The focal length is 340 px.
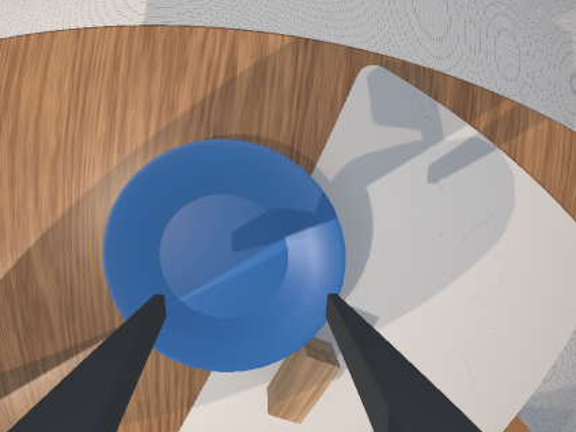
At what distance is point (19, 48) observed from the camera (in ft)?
0.553

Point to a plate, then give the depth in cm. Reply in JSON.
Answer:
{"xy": [226, 253], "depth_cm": 20.3}

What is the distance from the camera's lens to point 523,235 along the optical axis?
0.745 ft

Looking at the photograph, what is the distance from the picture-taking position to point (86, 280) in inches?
8.01

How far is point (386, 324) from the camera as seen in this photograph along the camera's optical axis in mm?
227

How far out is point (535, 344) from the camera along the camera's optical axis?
251 mm

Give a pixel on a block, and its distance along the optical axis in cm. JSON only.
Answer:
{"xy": [302, 381], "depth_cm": 19.6}

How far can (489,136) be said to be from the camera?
21.3cm

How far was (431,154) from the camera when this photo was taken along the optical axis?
0.684 feet

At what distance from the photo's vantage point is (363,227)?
0.213m

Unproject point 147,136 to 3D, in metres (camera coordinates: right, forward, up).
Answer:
(-0.083, 0.192, 0.049)
